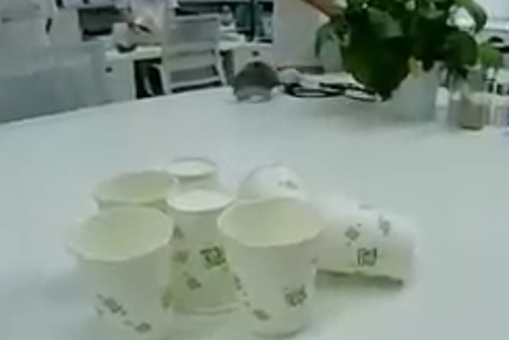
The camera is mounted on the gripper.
> Can you estimate how wide the white paper cup near (278, 287) actually is? Tell me briefly.
Best guess: 5.4 centimetres.
> real length of the white paper cup near (278, 287)? Tell me briefly.
It comes to about 9.9 centimetres.
> closest to cam between the potted plant near (402, 38) and the white paper cup near (278, 287)? Tell me briefly.
The white paper cup, it seems.
> i need the depth for the printed cup near (139, 187)
Tell me briefly.
The printed cup near (139, 187) sits about 35.3 centimetres away.
